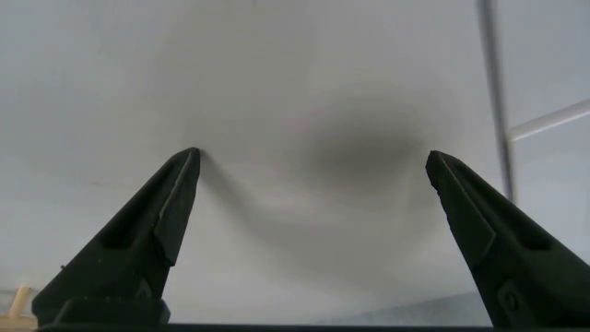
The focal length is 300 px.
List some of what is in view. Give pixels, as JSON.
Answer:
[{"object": "door", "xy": [304, 92]}]

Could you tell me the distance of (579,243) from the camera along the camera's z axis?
256 millimetres
